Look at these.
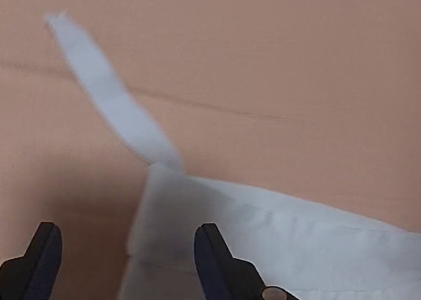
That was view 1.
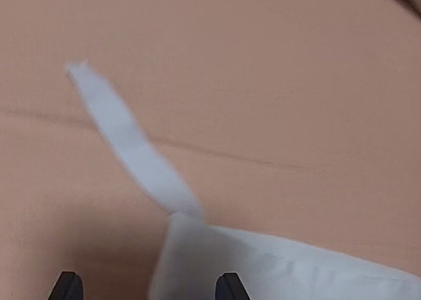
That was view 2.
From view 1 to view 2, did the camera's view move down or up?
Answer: up
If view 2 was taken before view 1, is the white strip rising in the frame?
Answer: yes
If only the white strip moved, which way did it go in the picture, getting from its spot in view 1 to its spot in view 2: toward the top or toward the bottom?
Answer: toward the bottom
